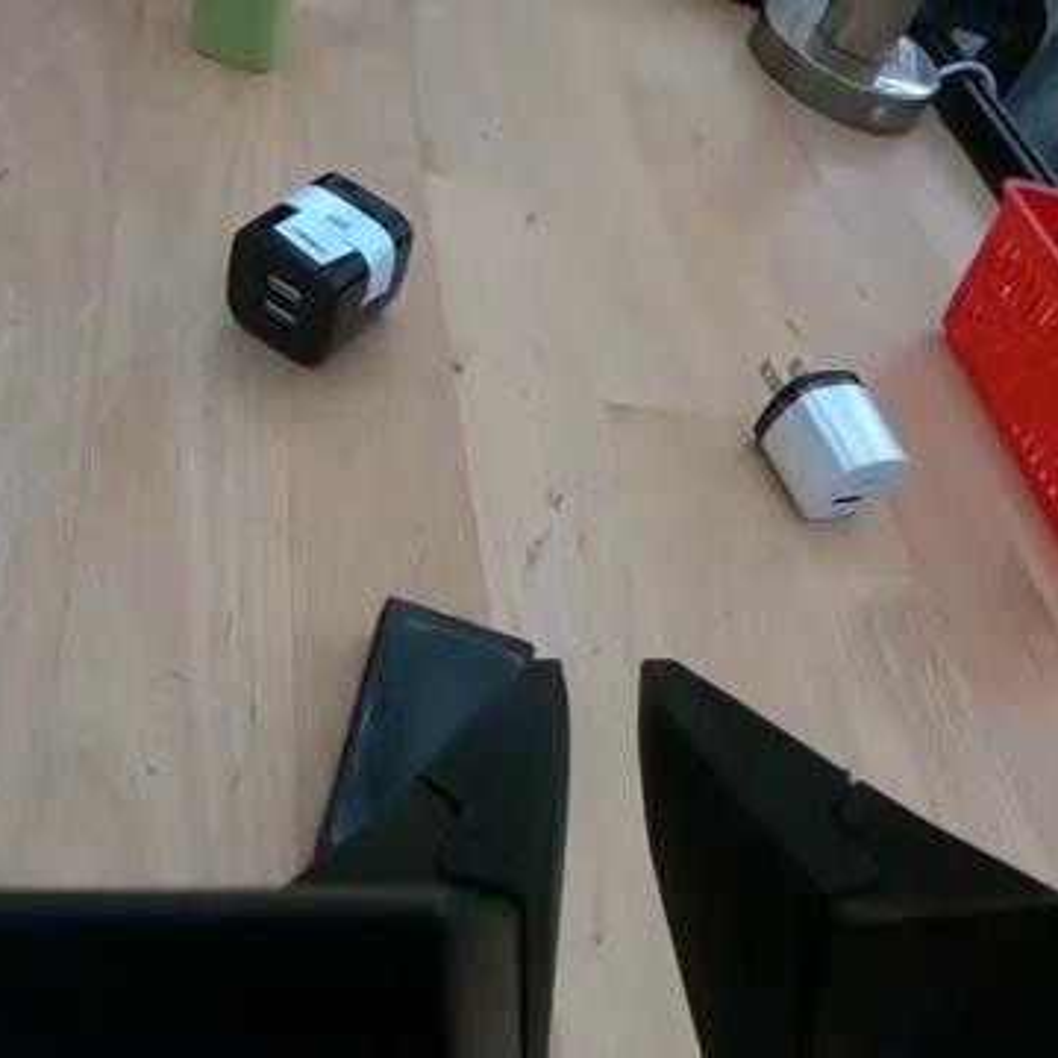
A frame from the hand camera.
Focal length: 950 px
Taking the white plug as reference, the black-and-white cube at (x=318, y=265) appears on the left side in the photo.
In this shot, the vertical image direction of the black-and-white cube at (x=318, y=265) with respect to the white plug is up.
